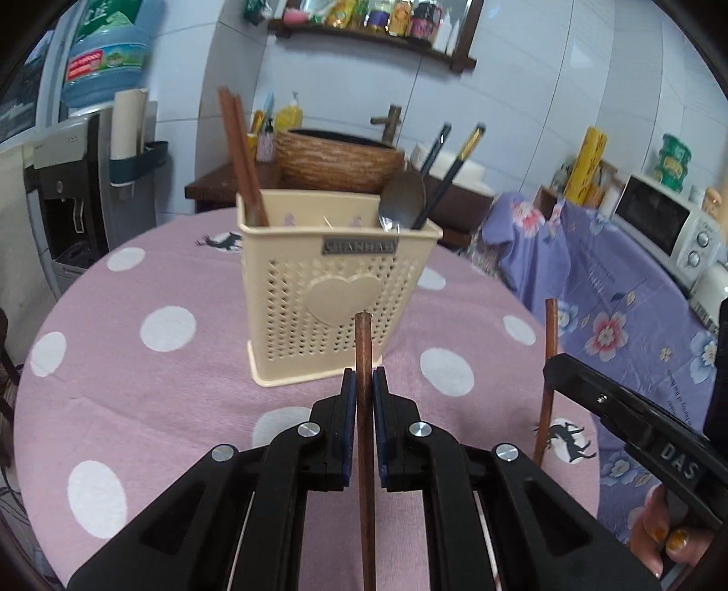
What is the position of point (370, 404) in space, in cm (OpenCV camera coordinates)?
(0.3, 4.2, 11.3)

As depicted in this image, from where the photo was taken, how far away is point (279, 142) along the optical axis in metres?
0.635

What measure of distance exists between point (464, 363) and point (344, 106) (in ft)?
3.230

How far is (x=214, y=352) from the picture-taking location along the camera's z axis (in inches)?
9.71

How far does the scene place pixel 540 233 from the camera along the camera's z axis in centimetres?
66.2

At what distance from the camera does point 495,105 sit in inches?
31.83

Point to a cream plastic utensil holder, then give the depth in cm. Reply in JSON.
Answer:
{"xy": [331, 282], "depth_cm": 18.3}

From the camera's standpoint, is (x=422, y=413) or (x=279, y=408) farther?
(x=422, y=413)

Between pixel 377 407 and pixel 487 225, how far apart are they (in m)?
0.724

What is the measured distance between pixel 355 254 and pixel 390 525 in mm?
200

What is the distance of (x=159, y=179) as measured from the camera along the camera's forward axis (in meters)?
0.611

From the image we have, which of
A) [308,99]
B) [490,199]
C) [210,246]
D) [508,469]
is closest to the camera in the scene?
[508,469]

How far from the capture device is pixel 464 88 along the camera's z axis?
2.560 feet

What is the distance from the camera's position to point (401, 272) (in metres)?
0.204

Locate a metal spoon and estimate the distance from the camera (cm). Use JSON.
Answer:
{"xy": [401, 200], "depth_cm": 20.8}

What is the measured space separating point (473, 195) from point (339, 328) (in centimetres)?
54.8

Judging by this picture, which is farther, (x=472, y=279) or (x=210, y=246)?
(x=472, y=279)

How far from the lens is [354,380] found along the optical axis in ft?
0.366

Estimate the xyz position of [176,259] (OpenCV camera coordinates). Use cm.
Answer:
(-27.8, -6.7, 34.2)
